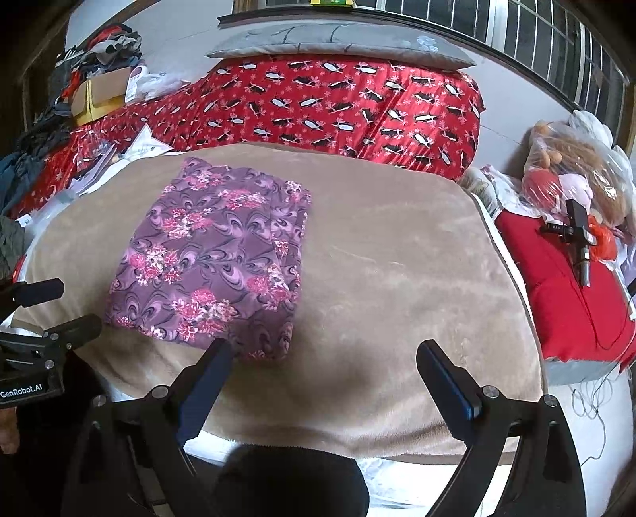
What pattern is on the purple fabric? pink flowers and dark swirls
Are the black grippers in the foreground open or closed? open
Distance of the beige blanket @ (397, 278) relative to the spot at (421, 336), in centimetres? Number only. 7.7
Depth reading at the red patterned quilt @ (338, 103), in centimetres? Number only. 49.9
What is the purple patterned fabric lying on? It is lying on a beige blanket spread over a flat surface.
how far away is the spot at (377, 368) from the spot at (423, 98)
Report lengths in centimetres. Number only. 59.4
